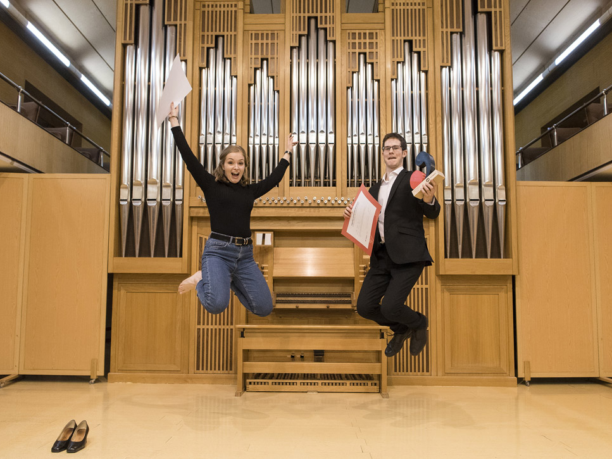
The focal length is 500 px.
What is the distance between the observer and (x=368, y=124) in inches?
217

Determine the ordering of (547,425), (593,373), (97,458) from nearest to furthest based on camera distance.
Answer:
(97,458) < (547,425) < (593,373)

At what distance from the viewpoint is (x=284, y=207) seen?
5509 mm

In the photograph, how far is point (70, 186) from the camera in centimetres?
567

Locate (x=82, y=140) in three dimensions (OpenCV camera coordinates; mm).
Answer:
(-5151, -2062, 11651)

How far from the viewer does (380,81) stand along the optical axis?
18.4 ft

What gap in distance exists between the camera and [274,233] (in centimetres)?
569

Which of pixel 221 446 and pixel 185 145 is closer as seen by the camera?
pixel 221 446

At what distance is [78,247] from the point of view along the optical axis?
5.62m

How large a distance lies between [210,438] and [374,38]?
454 cm

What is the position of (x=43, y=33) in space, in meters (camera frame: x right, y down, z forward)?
(-4.54, -3.40, 8.79)

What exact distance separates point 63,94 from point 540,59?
9584 mm

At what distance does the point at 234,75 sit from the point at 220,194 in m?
2.36

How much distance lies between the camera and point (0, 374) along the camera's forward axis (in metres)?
5.49

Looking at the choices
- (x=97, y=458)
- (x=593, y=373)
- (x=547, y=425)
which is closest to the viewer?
(x=97, y=458)

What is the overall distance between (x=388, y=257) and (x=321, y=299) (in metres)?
1.76

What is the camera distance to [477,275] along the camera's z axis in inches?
217

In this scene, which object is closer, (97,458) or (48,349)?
(97,458)

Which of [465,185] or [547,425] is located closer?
[547,425]

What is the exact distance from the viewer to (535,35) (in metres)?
8.57

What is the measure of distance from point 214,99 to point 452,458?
173 inches

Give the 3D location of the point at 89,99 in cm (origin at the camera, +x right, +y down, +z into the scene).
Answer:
(-501, -301, 1169)

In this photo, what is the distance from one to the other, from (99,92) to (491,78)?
920cm
